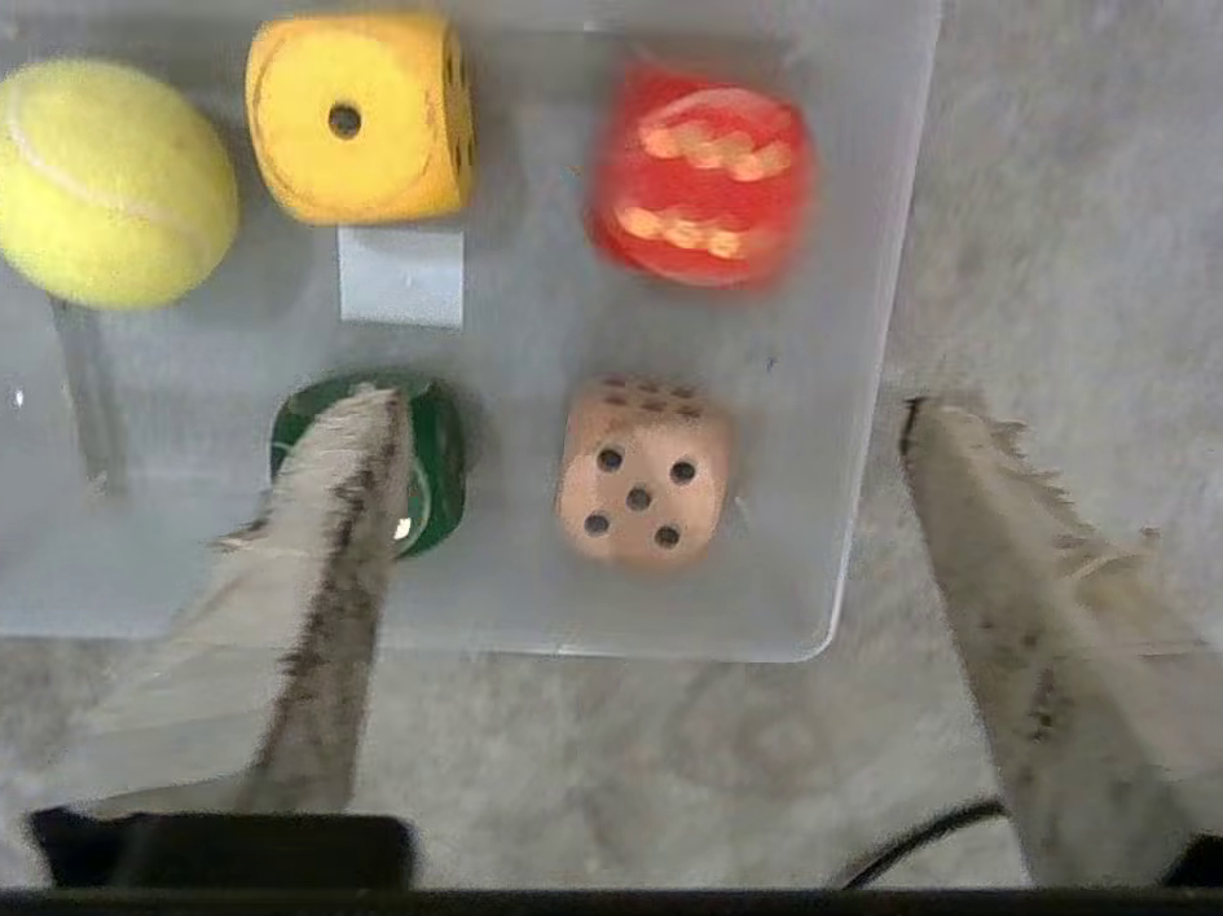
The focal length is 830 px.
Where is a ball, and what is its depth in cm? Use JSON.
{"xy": [99, 181], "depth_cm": 22.0}
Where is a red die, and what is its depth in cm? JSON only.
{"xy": [700, 175], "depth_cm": 22.4}
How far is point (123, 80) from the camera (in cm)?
22.6
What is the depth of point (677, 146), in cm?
22.2
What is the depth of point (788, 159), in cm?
22.6
